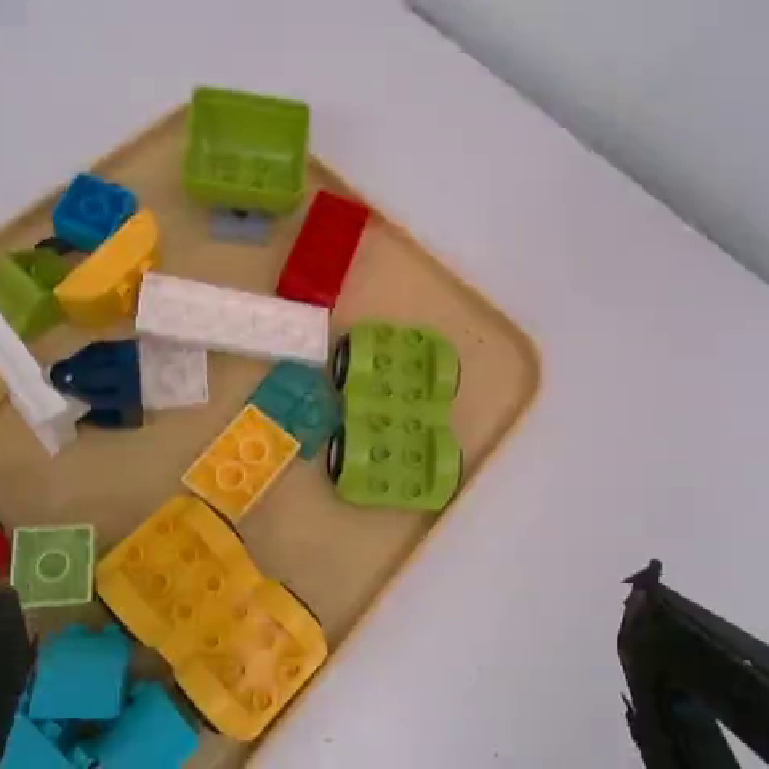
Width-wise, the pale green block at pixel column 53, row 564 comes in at 1.3 in.
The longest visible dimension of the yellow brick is 1.9 in.
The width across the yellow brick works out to 1.3 in.
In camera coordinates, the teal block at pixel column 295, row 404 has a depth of 12.3 in.
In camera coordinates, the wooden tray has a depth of 13.9 in.
